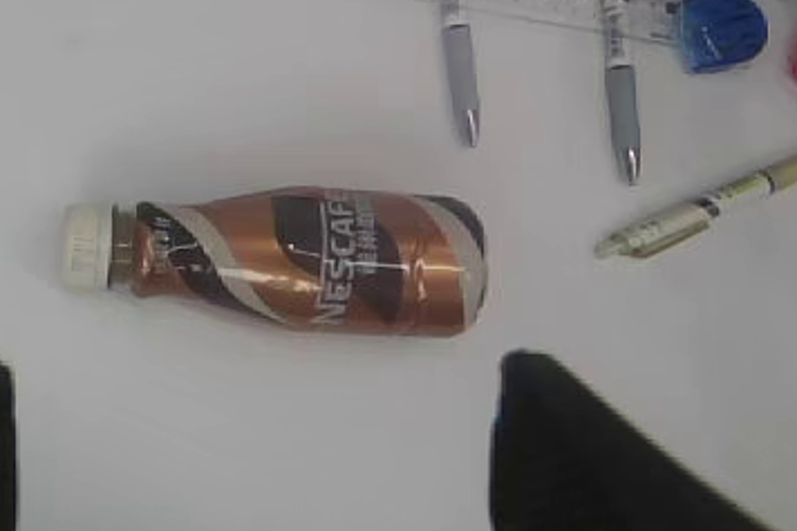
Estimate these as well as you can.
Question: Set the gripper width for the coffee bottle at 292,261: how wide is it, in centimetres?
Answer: 5.1 cm

